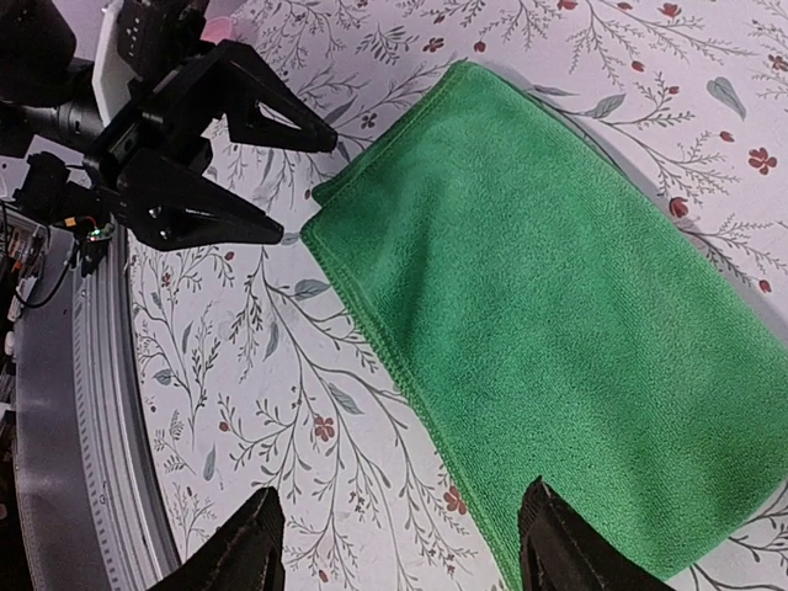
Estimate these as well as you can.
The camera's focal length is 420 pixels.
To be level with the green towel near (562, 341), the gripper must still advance 83 mm.
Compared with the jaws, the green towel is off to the right.
